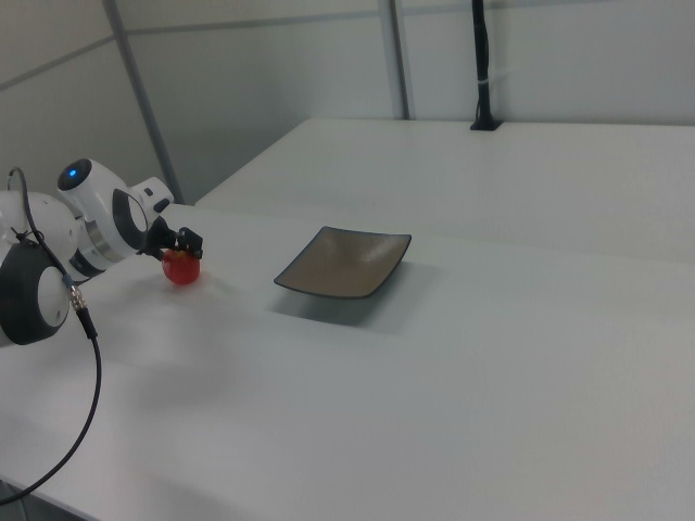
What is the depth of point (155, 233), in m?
1.27
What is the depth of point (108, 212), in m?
1.09
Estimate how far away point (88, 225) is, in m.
1.09
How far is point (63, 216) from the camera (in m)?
0.88
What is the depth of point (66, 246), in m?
0.88
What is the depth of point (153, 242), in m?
1.28
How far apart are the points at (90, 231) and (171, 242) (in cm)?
24.4
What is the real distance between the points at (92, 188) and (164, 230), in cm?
21.4
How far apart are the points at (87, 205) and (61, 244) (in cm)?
23.7
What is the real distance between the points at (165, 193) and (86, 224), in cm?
17.7
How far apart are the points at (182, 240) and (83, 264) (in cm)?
23.7
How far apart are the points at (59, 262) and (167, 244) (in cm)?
43.7
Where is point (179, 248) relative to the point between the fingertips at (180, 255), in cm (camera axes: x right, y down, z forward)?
1.7, -1.5, -7.5
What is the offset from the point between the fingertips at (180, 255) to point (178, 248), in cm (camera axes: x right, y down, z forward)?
1.5, -1.5, -7.6
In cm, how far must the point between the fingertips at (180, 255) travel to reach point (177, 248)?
8.0
